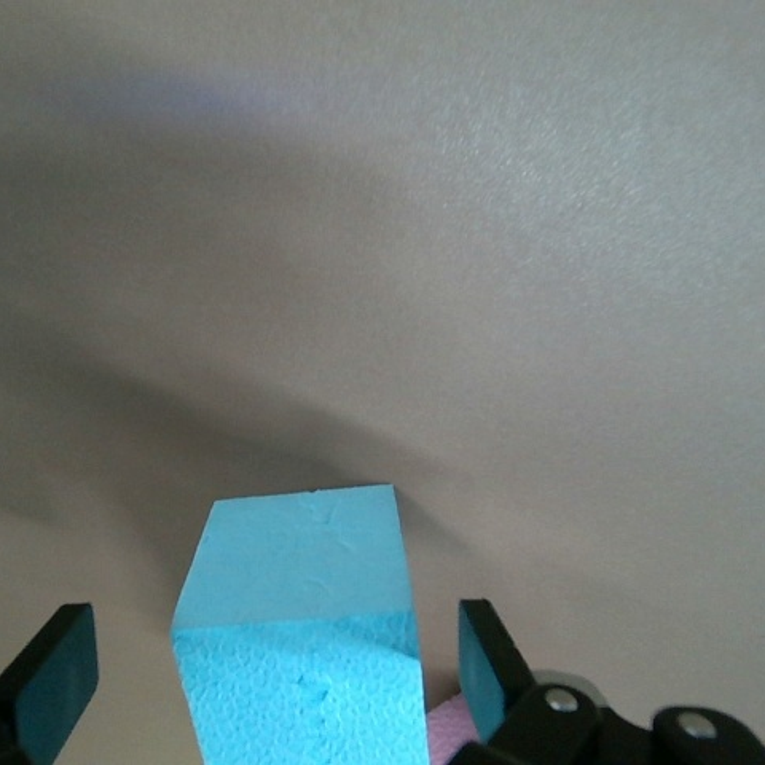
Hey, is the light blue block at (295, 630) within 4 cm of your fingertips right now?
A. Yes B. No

A

